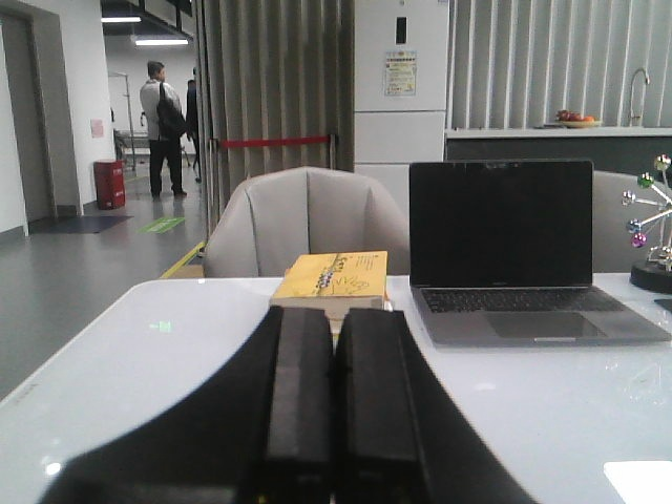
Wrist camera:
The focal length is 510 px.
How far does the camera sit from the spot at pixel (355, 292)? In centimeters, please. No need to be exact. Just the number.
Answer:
67
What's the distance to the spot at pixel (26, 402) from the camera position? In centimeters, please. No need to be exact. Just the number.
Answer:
56
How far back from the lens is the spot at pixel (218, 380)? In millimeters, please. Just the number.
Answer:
84
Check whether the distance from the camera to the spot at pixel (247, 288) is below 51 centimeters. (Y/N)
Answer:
N
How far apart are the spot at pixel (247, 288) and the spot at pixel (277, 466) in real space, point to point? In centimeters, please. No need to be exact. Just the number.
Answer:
86
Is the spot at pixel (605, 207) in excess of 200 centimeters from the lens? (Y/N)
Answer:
N
